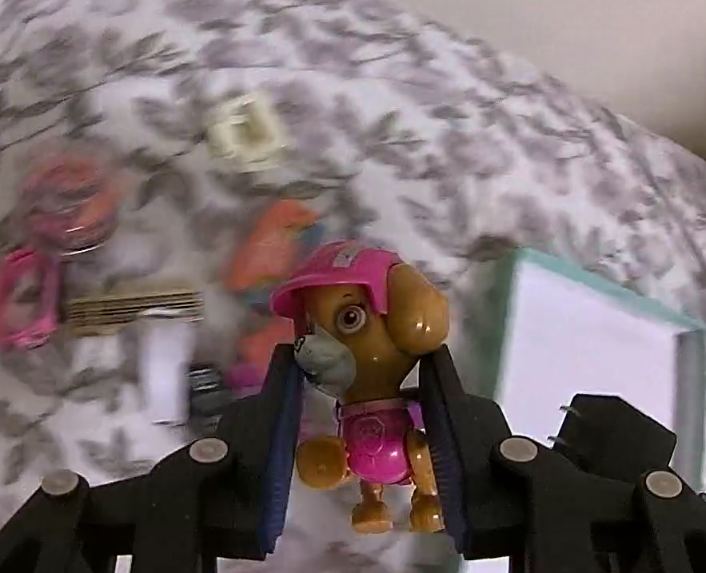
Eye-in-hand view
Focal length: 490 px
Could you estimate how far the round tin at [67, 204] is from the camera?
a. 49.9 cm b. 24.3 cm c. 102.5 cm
b
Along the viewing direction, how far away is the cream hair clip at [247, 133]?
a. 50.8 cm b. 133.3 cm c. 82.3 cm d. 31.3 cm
d
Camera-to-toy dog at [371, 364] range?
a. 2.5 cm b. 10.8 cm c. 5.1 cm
b
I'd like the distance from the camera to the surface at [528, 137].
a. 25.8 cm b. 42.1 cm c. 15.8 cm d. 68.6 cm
b
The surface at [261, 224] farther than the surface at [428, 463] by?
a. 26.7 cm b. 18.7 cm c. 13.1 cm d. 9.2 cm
b
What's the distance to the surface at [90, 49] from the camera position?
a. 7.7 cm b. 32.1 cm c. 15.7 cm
b
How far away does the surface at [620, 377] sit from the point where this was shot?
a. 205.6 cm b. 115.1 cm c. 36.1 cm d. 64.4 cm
c
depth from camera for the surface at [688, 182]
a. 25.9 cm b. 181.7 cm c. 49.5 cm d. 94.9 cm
c
